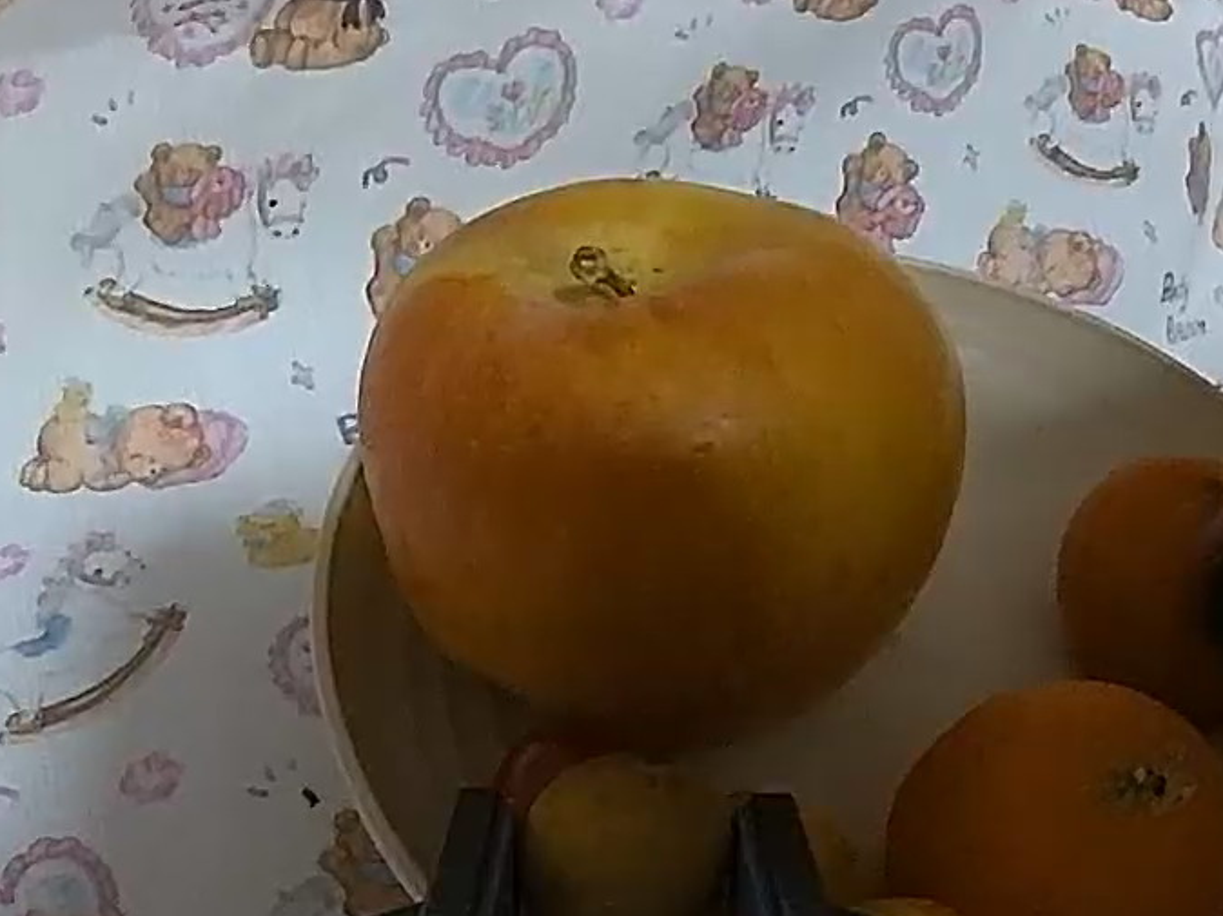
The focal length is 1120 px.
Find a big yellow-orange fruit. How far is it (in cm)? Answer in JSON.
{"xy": [663, 427], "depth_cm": 12.4}
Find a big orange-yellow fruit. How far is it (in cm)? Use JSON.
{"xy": [1075, 818], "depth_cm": 12.4}
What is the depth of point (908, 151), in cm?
29.7
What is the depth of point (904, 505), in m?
0.14
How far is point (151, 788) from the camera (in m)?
0.17
